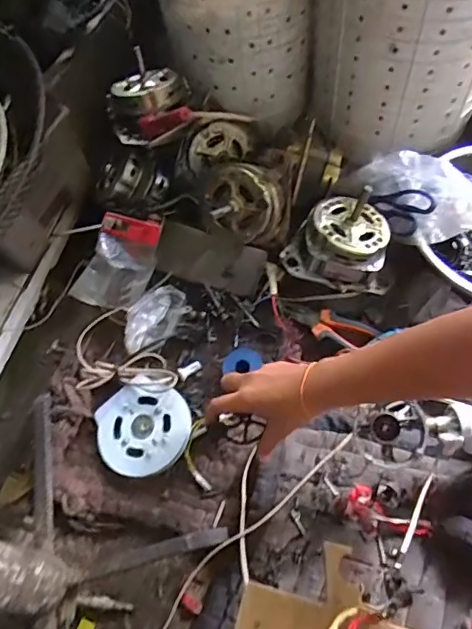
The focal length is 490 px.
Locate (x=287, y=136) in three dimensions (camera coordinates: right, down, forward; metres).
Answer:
(0.083, -0.288, 0.777)

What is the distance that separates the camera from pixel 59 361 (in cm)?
76.5

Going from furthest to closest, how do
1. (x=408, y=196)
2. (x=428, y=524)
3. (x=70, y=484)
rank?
(x=408, y=196), (x=70, y=484), (x=428, y=524)

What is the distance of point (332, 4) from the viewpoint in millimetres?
692

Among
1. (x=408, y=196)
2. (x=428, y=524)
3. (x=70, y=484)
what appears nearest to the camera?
(x=428, y=524)

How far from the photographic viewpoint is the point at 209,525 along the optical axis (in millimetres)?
620

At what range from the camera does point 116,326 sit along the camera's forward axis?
2.508 feet

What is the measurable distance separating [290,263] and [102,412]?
33.6cm

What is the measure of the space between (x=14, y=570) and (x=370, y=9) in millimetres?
743

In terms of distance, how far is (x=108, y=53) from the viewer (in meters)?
0.787

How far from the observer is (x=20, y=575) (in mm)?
457

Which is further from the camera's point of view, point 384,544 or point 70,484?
point 70,484

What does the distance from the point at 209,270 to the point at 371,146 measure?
1.170 feet

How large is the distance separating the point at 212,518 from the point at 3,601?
24.7 cm

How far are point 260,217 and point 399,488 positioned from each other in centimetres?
39.9

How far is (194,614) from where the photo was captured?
0.580 meters

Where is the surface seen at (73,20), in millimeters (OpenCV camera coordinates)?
(-236, -431, 709)

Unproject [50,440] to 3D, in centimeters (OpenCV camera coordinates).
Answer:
(-23.2, 15.7, 64.2)

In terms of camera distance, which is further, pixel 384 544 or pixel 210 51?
pixel 210 51

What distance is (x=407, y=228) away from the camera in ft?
2.347

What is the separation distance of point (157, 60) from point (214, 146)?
0.991ft

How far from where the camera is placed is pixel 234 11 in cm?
69.8
